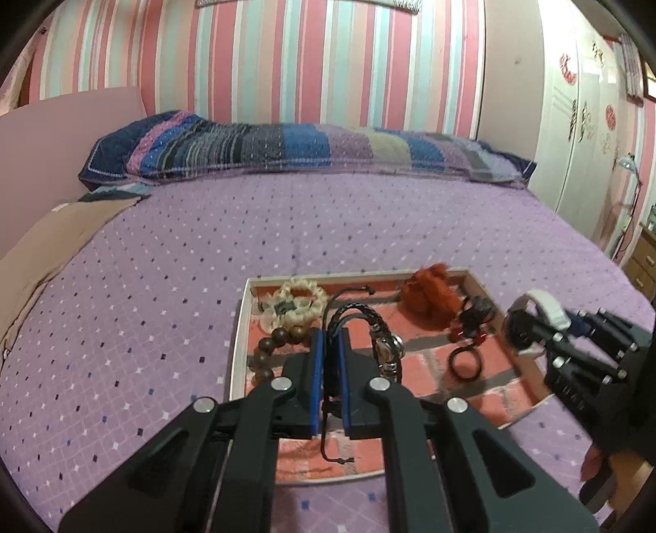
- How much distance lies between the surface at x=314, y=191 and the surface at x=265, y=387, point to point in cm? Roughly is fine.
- That's roughly 67 cm.
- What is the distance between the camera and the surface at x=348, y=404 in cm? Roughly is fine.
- Roughly 7 cm from the viewpoint.
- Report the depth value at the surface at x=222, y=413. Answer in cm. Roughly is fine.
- Looks like 6 cm.
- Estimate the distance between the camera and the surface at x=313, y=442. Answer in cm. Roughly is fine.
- The depth is 18 cm.
